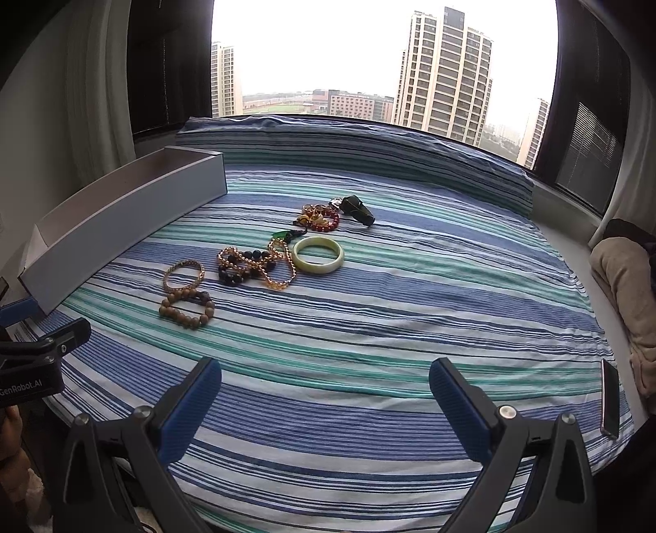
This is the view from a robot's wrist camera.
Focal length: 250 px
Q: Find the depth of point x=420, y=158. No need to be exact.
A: About 24 inches.
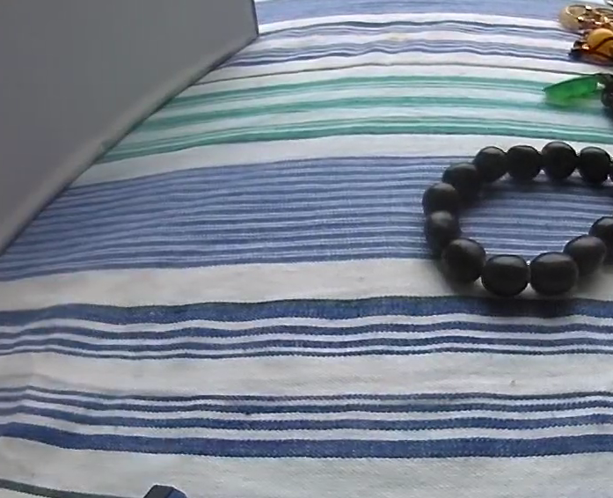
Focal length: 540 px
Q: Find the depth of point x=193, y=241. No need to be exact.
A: About 7 inches.
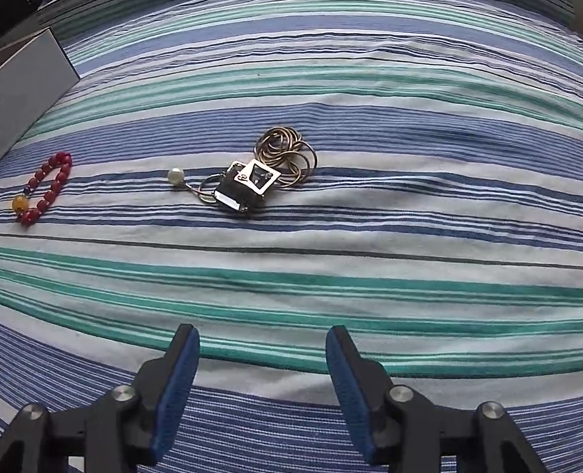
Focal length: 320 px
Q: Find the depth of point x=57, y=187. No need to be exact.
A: About 9 inches.
